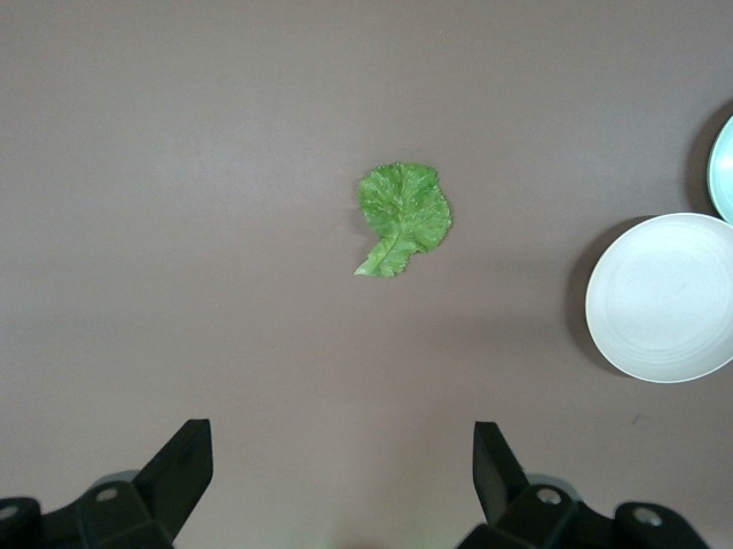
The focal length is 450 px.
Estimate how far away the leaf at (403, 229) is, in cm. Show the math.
Real size ≈ 14.2 cm
Endpoints: (402, 270), (406, 163)
Apparent size = sqrt((406 - 402)^2 + (270 - 163)^2) = 107 px
Distance from the camera = focal length * real size / apparent size = 450 * 14.2 / 107 = 59.7 cm
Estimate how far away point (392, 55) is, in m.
0.567
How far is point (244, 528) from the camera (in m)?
0.698
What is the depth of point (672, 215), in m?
0.547
